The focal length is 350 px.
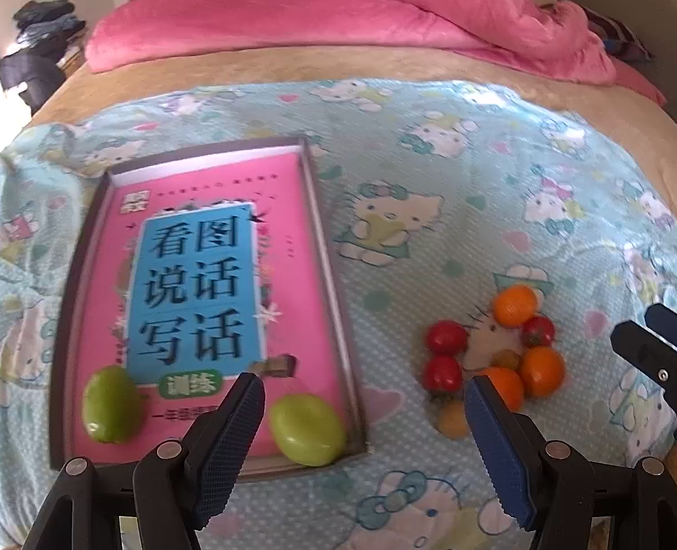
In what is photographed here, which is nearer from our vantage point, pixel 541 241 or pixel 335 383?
pixel 335 383

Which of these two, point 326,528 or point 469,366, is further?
point 469,366

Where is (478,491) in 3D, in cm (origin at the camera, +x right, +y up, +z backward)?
(9.3, -14.9, -19.2)

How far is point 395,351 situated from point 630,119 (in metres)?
0.952

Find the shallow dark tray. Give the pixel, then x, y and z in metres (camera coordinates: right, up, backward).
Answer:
(344,352), at (0.004, -0.053, -0.236)

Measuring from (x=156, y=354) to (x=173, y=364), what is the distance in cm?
1.7

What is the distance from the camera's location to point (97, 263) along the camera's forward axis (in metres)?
0.272

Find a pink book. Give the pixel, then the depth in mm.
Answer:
(295, 262), 285 mm

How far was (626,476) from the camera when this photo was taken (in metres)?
0.055

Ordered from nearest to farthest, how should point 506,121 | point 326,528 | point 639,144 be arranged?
point 326,528
point 506,121
point 639,144

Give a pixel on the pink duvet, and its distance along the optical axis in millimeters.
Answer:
[420, 8], 626 millimeters

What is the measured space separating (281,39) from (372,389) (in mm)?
681

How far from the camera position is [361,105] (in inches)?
17.92

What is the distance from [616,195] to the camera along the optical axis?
0.394 m

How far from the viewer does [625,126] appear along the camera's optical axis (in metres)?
0.578

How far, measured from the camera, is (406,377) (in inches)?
9.55

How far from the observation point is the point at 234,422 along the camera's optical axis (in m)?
0.089

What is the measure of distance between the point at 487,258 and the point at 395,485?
0.722 ft

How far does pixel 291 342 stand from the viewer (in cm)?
24.6

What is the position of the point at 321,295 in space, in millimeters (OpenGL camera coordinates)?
(-13, -15, -270)
